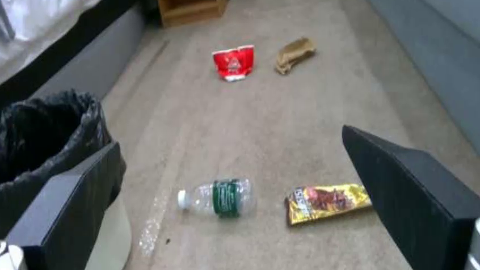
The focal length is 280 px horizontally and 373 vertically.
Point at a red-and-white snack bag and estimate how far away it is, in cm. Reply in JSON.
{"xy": [233, 63], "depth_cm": 111.3}
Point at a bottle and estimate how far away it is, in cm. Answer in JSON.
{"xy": [230, 197], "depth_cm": 61.2}
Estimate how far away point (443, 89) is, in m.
0.707
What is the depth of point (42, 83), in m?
0.990
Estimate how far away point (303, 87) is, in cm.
95.6
